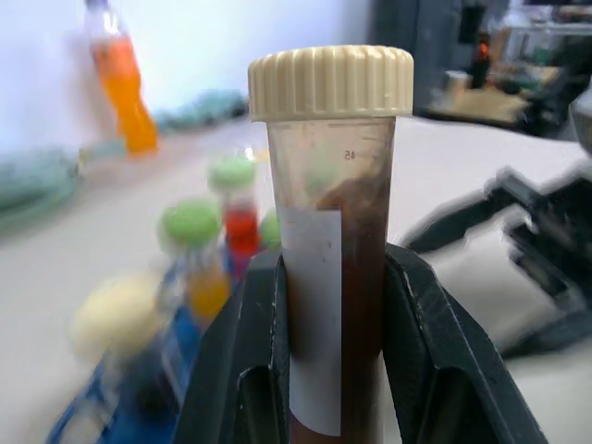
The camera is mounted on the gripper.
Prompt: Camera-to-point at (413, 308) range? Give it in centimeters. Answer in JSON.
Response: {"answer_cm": 6.6}

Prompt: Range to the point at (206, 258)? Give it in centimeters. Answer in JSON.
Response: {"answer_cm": 22.5}

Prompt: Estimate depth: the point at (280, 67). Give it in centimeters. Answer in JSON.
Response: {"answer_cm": 6.5}

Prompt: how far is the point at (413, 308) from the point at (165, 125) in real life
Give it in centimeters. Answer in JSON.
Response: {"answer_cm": 73.9}

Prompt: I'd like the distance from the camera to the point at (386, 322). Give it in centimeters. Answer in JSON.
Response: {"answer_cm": 8.0}

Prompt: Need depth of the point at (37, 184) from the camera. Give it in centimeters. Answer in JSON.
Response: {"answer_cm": 44.7}

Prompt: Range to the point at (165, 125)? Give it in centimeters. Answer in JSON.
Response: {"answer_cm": 71.8}

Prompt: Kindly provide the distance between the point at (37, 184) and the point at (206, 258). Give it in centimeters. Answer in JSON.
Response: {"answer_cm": 35.1}

